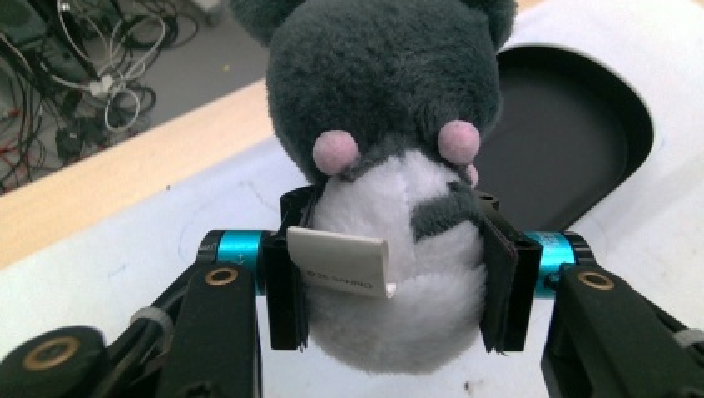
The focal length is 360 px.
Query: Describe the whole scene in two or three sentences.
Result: A dark grey and white plush toy with pink feet is held between the black jaws of a gripper with teal parts. Below it is a white surface with a light wooden edge, and a black tray sits behind the toy on the right. A tangle of cables lies in the background at the upper left.
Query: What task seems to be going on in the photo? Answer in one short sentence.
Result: A gripper is holding a plush toy above a work surface.
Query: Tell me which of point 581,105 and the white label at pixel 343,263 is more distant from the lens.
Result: point 581,105
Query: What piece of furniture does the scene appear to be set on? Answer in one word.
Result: Table
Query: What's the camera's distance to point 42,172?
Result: about 105.4 cm
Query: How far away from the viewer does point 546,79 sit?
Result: about 35.4 cm
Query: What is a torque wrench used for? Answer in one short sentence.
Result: It is used to tighten bolts or nuts to a set torque.
